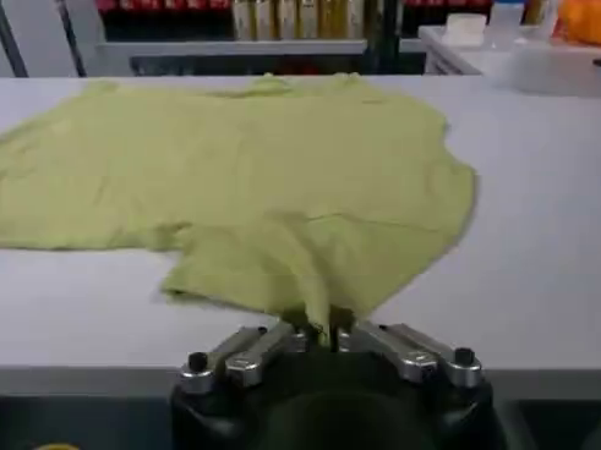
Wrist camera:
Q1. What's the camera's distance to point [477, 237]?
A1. 30.8 cm

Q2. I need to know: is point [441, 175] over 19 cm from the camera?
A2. yes

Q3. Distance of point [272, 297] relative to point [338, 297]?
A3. 4.3 cm

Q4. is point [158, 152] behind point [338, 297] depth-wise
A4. yes

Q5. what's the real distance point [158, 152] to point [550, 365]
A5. 40.0 cm

